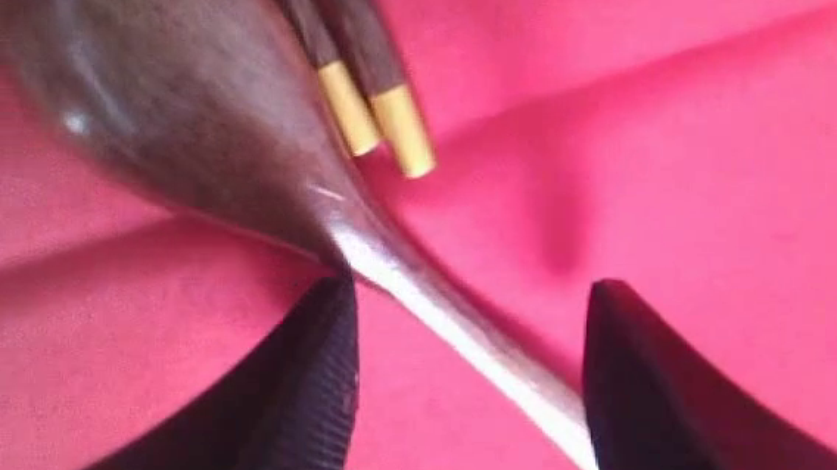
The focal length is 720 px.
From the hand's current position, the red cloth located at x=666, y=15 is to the right.
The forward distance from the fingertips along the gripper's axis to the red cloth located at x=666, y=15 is 2.8 centimeters.
